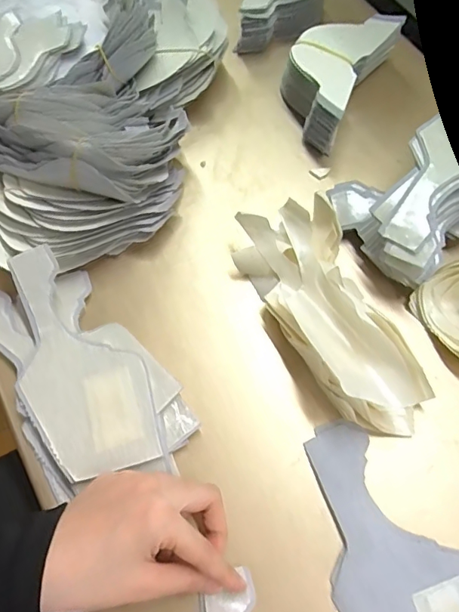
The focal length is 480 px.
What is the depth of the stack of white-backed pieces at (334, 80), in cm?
47.5
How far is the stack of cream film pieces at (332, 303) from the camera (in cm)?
37.2
